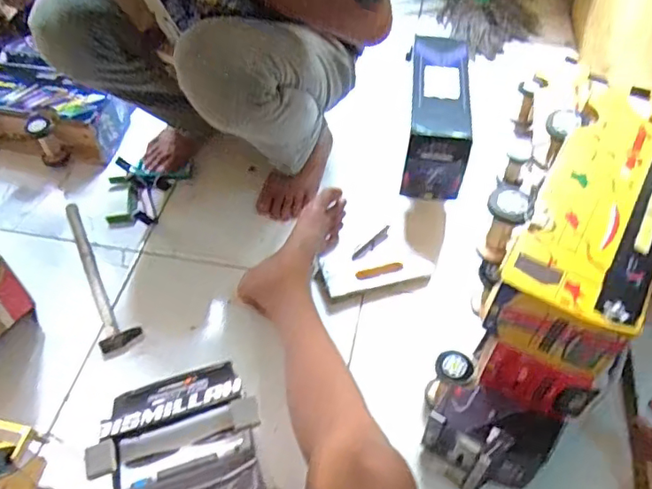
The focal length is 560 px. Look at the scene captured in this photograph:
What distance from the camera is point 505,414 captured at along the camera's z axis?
2.201ft

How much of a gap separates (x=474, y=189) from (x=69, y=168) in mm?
783

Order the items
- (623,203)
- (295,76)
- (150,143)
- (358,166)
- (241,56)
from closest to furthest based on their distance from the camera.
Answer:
(623,203) → (241,56) → (295,76) → (150,143) → (358,166)

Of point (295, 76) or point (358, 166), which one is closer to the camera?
point (295, 76)

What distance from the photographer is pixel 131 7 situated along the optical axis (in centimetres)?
76.5

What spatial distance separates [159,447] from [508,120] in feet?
3.157

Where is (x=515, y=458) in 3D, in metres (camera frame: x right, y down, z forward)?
(0.229, 0.259, 0.675)

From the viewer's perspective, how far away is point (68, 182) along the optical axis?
109.2 centimetres

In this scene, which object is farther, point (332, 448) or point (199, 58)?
point (199, 58)

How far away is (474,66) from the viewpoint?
1304mm

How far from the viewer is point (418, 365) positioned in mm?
844

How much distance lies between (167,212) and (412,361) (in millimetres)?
506

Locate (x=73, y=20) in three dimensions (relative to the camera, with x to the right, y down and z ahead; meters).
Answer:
(-0.345, -0.306, 0.765)

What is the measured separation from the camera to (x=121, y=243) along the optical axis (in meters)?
0.984

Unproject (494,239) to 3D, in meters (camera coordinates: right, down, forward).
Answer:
(0.197, -0.006, 0.651)

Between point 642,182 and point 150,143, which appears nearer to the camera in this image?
point 642,182

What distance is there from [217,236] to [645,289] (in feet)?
2.340

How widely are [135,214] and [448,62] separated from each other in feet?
2.034

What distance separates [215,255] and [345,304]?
0.282m

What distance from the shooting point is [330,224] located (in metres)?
0.932

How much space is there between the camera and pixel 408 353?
85.6cm

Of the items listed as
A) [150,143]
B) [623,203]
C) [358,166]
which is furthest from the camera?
[358,166]

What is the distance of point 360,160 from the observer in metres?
1.120
